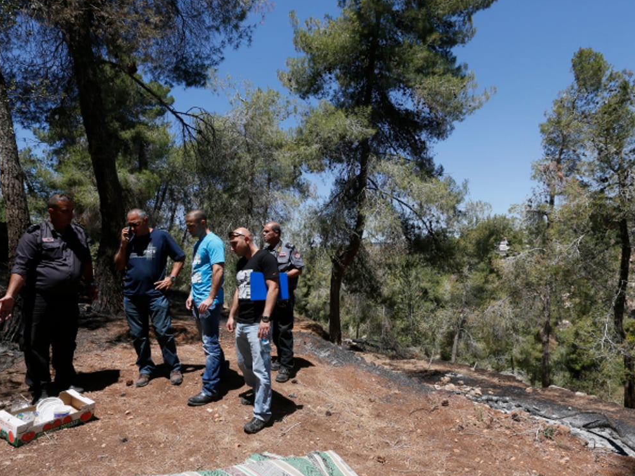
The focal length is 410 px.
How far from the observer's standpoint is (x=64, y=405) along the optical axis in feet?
11.5

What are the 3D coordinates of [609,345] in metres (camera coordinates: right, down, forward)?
(6.45, 2.37, 8.68)

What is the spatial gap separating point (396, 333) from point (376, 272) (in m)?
13.5

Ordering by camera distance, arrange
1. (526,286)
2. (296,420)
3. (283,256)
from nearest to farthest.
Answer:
(296,420) → (283,256) → (526,286)

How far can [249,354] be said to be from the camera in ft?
12.2

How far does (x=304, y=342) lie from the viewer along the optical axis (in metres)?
6.98

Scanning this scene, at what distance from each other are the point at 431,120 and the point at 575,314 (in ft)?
40.1

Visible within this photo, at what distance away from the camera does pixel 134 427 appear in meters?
3.46

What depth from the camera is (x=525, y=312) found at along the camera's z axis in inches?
543

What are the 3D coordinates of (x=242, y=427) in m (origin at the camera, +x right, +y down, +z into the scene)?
(-0.66, 1.67, 3.58)

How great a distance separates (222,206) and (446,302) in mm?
16021

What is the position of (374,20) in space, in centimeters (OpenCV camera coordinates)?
(133, -498, 934)

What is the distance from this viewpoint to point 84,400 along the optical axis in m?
3.57

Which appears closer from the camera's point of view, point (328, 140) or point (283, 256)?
point (283, 256)

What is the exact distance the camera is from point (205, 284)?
13.0 ft

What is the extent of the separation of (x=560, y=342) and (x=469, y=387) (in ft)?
70.0

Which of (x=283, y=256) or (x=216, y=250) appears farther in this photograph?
(x=283, y=256)

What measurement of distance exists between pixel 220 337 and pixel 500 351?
1969 centimetres

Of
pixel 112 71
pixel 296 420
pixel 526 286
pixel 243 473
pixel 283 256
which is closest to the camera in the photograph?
pixel 243 473

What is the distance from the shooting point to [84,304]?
777cm

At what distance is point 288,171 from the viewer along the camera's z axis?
11.1 m

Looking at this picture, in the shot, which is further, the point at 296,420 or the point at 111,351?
the point at 111,351

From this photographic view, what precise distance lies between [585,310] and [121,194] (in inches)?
536
